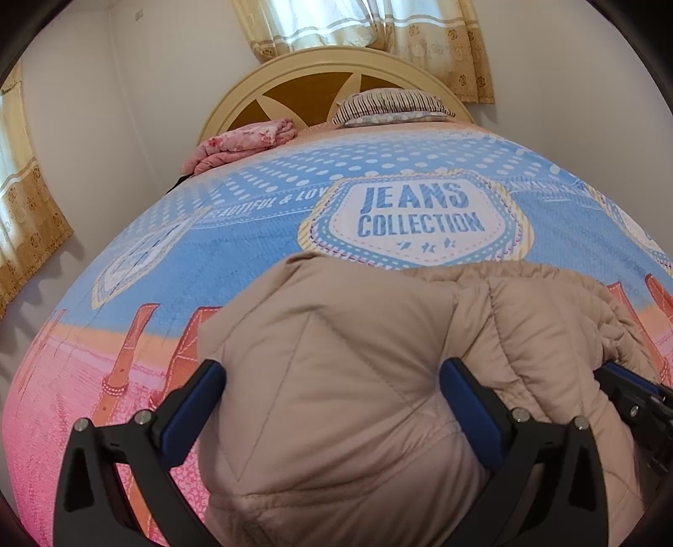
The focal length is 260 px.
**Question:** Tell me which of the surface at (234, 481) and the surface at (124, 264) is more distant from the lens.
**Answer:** surface at (124, 264)

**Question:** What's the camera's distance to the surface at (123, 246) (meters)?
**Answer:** 0.585

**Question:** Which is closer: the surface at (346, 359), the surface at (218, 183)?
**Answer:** surface at (346, 359)

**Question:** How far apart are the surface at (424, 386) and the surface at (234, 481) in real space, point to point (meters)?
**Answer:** 0.083

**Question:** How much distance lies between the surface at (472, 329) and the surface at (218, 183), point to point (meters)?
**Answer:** 0.845

